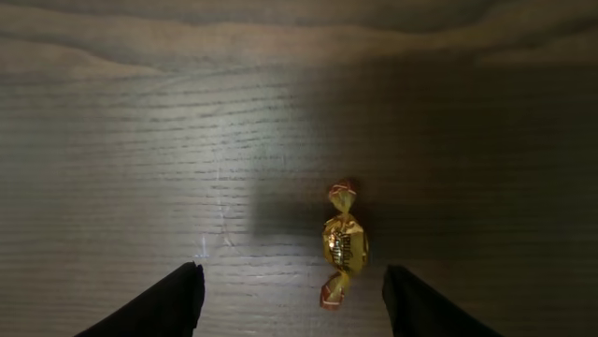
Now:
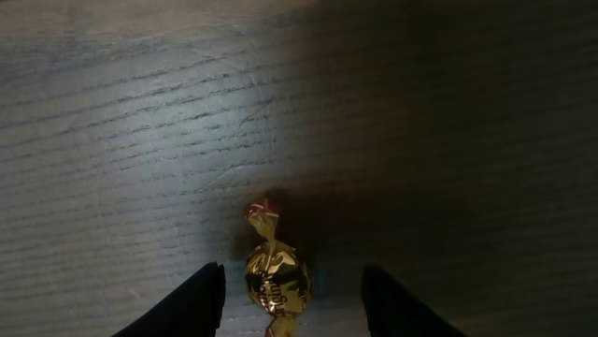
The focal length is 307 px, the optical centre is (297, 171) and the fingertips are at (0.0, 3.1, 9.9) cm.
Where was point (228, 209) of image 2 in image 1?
[313, 187]
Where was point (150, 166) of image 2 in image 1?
[263, 148]
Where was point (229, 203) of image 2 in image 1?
[314, 183]
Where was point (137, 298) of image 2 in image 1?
[229, 246]
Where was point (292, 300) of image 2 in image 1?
[356, 258]
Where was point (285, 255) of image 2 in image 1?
[355, 224]
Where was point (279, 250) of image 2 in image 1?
[351, 219]
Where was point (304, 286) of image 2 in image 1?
[364, 249]
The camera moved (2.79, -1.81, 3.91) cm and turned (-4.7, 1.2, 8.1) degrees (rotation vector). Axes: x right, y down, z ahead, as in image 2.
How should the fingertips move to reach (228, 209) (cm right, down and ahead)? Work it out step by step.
Match in image 1: (313, 187)
Lens distortion: small
Corrected for the turn = (313, 187) rotated by (4.7, -1.2, -8.1) degrees = (307, 160)
Parallax in x = 307 - 228 = 79 px
Pixels from centre = 307 - 297 = 10 px
Depth = (focal length × move right - pixels from centre × move ahead) / parallax = (307 × 2.79 - 10 × 3.91) / 79 = (856.53 - 39.1) / 79 = 817.43 / 79 = 10.3 cm
Right of the camera = (x - centre x) × depth / focal length = (228 - 297) × 10.3 / 307 = -2.3 cm
Down from the camera = (y - centre y) × depth / focal length = (209 - 171) × 10.3 / 307 = 1.3 cm
Offset = (right, down, depth) - fingertips = (-2.3, 1.3, 10.3) - (0.0, 3.1, 9.9) = (-2.3, -1.8, 0.4) cm
Would closing now pinch that exact spot? maybe
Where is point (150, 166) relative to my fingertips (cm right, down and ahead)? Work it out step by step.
Match in image 1: (263, 148)
Lens distortion: small
Corrected for the turn = (263, 148) rotated by (4.7, -1.2, -8.1) degrees = (251, 128)
Parallax in x = 251 - 150 = 101 px
Pixels from centre = 251 - 297 = -46 px
Depth = (focal length × move right - pixels from centre × move ahead) / parallax = (307 × 2.79 - (-46) × 3.91) / 101 = (856.53 - (-179.86)) / 101 = 1036.39 / 101 = 10.3 cm
Right of the camera = (x - centre x) × depth / focal length = (150 - 297) × 10.3 / 307 = -4.9 cm
Down from the camera = (y - centre y) × depth / focal length = (166 - 171) × 10.3 / 307 = -0.2 cm
Offset = (right, down, depth) - fingertips = (-4.9, -0.2, 10.3) - (0.0, 3.1, 9.9) = (-4.9, -3.3, 0.4) cm
Would closing now pinch that exact spot? no
